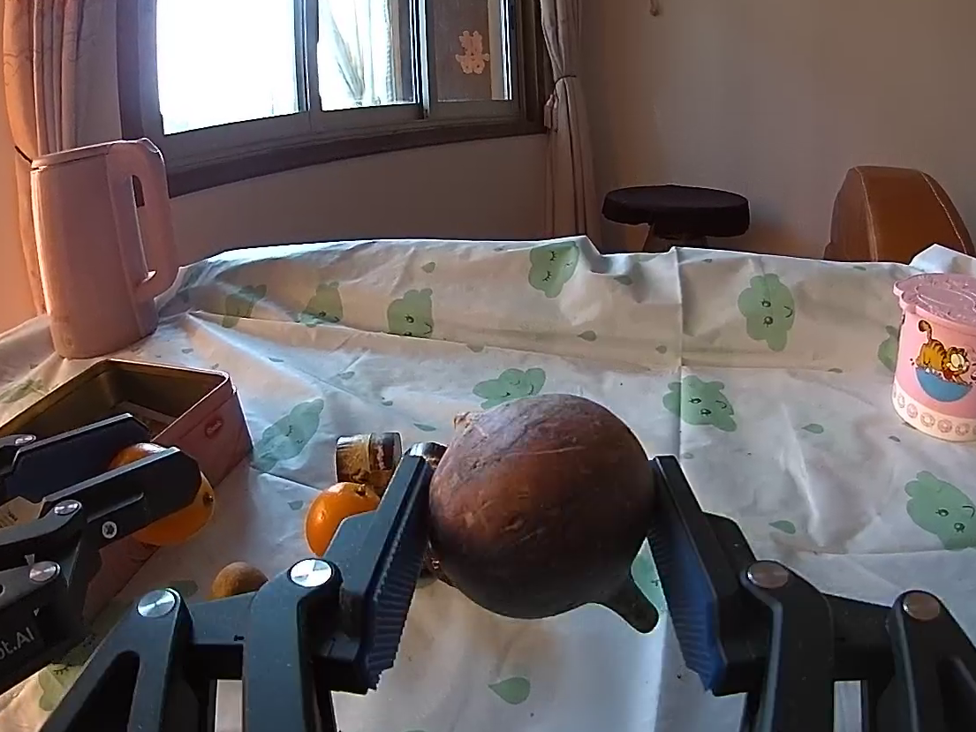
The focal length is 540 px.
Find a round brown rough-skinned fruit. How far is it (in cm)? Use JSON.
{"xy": [545, 490], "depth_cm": 9.0}
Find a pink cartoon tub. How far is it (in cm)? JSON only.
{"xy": [962, 327], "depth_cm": 23.8}
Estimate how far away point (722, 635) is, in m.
0.067
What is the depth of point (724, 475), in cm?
25.5
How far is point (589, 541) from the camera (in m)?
0.089
